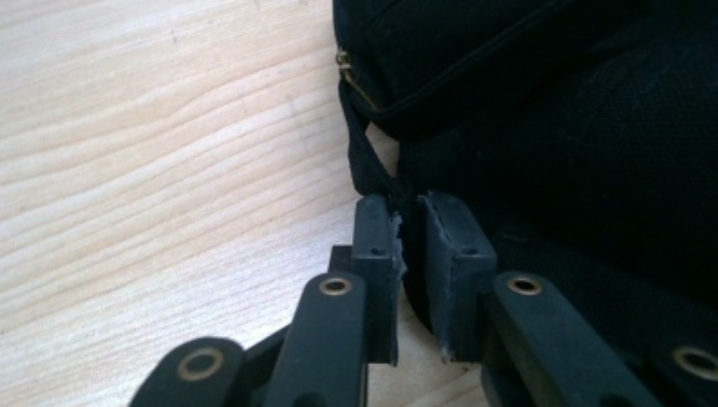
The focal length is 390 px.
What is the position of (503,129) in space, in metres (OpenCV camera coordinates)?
(0.038, -0.019, 0.102)

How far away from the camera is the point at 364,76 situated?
117mm

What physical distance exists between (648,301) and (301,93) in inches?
5.38

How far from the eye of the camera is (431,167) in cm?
12.0

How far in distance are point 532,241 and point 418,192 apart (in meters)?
0.034

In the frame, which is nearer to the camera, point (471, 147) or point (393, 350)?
point (393, 350)

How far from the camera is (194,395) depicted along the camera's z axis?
0.051 metres

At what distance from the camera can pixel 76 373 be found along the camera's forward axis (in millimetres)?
124

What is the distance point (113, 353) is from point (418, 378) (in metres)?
0.096

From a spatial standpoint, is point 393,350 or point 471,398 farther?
point 471,398

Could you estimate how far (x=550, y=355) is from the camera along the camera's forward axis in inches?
2.13

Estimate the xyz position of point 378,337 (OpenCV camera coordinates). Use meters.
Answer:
(0.004, 0.028, 0.081)

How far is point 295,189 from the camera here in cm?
14.5

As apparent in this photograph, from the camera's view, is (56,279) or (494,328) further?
(56,279)

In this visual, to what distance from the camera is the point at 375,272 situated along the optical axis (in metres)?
0.079

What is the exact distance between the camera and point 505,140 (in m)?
0.102

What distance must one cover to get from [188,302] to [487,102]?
0.110 m
